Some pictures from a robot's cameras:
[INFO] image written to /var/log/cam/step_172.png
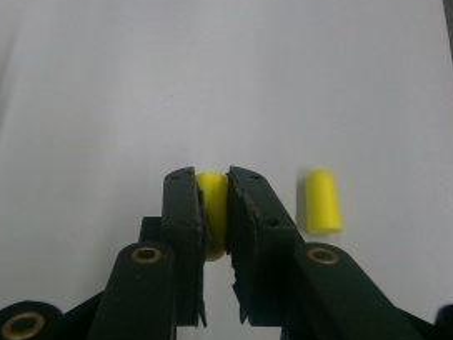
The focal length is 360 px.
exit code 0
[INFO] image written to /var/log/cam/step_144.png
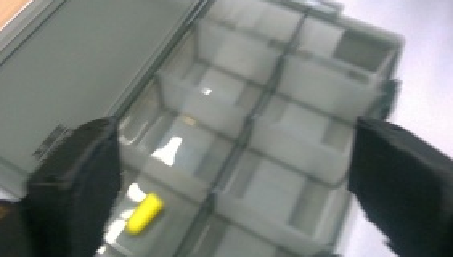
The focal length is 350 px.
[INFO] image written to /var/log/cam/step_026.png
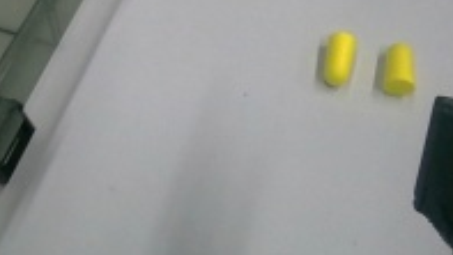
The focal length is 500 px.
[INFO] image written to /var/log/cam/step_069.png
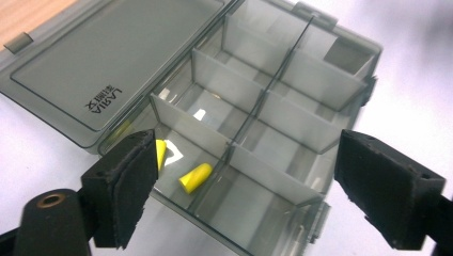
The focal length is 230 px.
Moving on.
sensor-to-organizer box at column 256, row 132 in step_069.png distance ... 19.4 cm
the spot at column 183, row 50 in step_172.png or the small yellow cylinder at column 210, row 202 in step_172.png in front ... the small yellow cylinder at column 210, row 202 in step_172.png
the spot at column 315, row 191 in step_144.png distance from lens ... 22.3 cm
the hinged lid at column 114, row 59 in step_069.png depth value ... 20.8 cm
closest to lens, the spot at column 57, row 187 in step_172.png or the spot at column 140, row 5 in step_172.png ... the spot at column 57, row 187 in step_172.png
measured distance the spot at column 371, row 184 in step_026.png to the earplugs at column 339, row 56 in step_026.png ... 5.7 cm
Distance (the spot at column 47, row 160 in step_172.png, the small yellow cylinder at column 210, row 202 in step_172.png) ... 8.0 cm
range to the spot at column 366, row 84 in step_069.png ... 17.4 cm
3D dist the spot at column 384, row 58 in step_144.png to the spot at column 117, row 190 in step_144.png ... 20.7 cm
